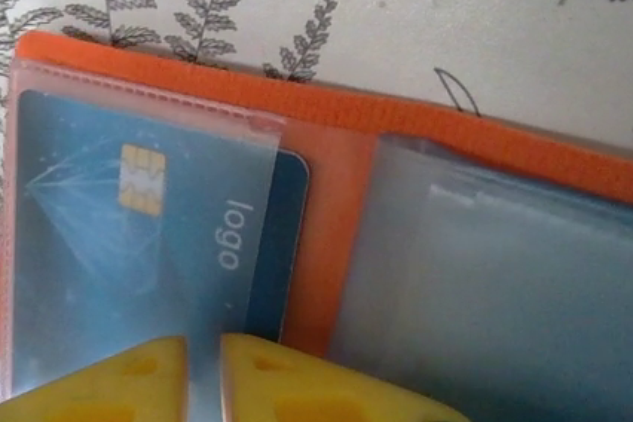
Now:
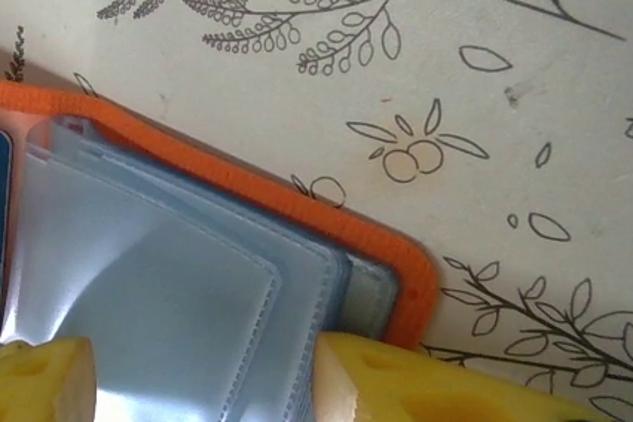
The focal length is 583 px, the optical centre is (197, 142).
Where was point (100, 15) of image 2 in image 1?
out of view
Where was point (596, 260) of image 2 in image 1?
out of view
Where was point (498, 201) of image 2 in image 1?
out of view
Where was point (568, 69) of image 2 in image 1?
out of view
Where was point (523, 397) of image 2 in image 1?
on the gripper
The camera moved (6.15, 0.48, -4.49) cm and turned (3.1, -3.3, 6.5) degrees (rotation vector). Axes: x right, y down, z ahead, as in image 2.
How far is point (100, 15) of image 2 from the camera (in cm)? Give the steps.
In image 1: out of view, so can't triangulate
Depth ≈ 11.4 cm
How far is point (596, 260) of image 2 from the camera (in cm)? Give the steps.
In image 1: out of view, so can't triangulate
Depth ≈ 7.3 cm
